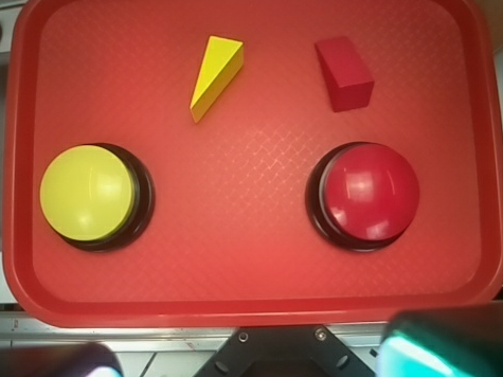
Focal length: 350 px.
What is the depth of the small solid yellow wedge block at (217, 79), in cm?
25.8
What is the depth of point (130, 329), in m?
0.277
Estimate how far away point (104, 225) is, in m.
0.250
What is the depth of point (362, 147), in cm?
25.4
